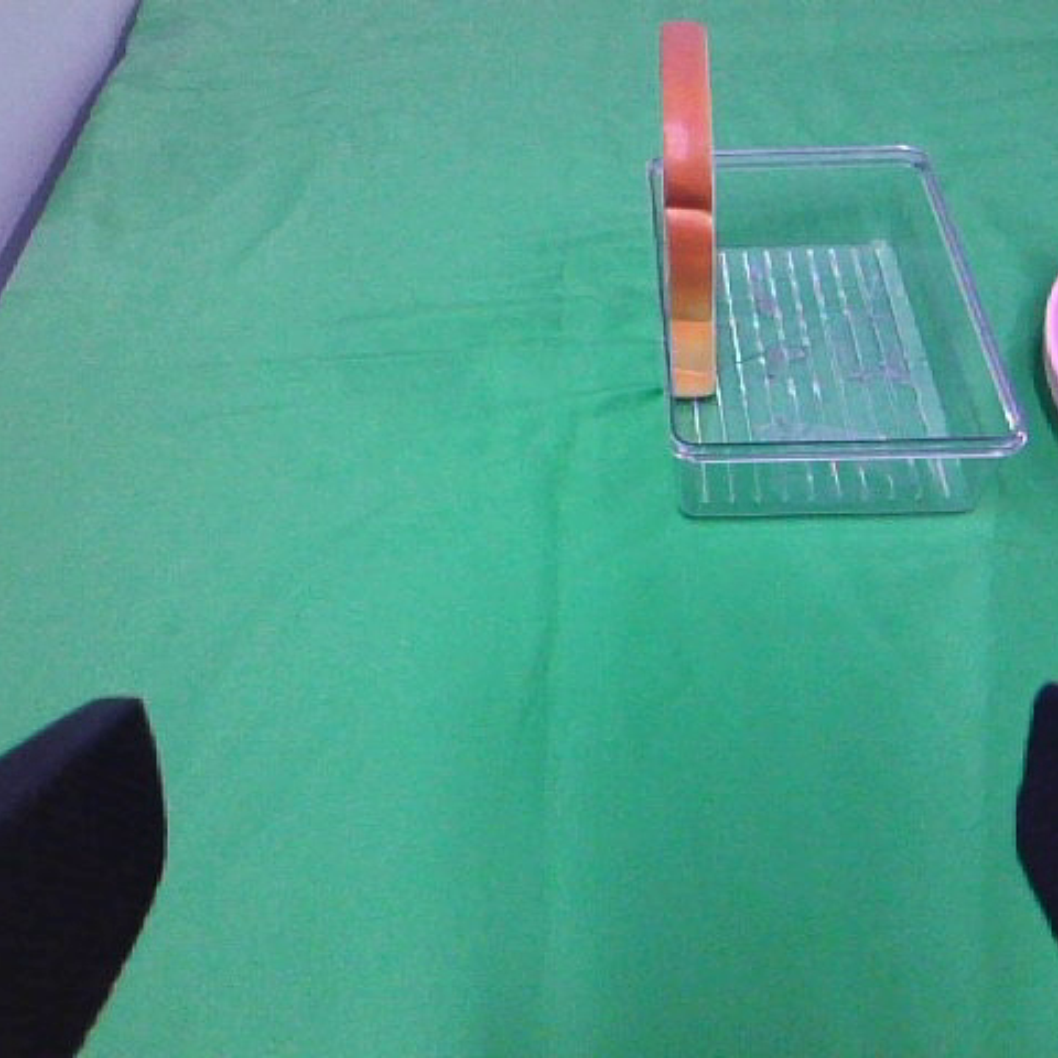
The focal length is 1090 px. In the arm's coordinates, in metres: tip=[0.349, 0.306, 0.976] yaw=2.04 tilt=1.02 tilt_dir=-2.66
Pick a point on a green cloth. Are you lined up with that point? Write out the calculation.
Green cloth: at (552, 765)
Spot straight below the gripper: below the picture
Offset right in the picture ≈ -0.012 m
Offset up in the picture ≈ 0.105 m
Picture right, in the arm's axes = (cos(yaw), sin(yaw)) = (cos(2.04), sin(2.04)) = (-0.452, 0.892)
Picture up, in the arm's axes = (-sin(yaw), cos(yaw)) = (-0.892, -0.452)
Move = offset right × picture right + offset up × picture up = -0.012 × (-0.452, 0.892) + 0.105 × (-0.892, -0.452) = (-0.088, -0.058) m
Goal = tip + move = (0.349, 0.306) + (-0.088, -0.058) = (0.261, 0.248) m
Distance to move = √((-0.088)² + (-0.058)²) = 0.105 m
Lined up (within 0.02 m)? 0.105 ≥ 0.02, so no
